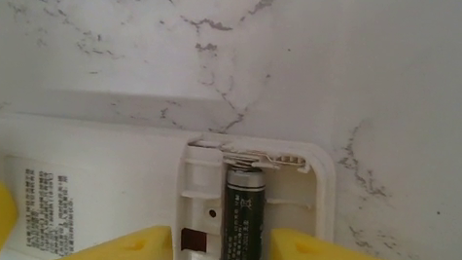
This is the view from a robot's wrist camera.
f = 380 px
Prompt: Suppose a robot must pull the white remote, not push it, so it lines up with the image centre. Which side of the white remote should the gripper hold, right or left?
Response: right

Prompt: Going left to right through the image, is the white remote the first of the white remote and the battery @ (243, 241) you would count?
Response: yes

